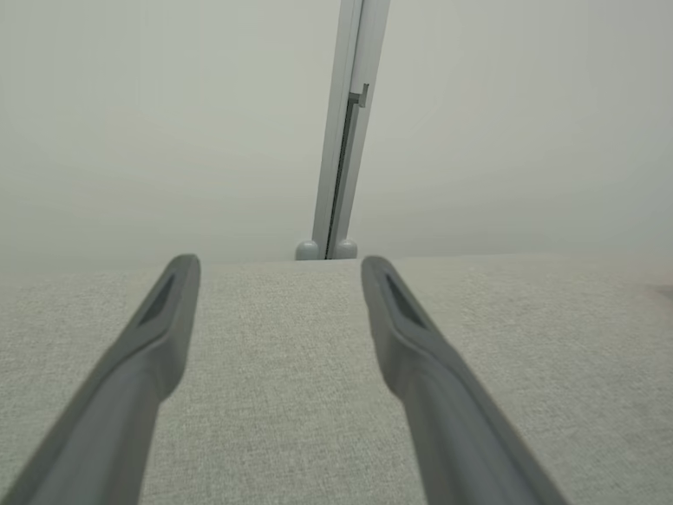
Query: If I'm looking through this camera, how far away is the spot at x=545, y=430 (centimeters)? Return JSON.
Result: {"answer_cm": 26.3}
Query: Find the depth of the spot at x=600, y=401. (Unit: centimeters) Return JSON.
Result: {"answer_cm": 29.2}
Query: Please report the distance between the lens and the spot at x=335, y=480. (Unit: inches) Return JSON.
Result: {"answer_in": 8.5}
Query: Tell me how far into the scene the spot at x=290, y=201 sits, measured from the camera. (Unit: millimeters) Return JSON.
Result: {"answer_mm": 691}
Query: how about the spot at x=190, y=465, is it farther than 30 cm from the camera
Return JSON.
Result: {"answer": false}
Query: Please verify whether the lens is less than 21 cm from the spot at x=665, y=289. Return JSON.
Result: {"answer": false}
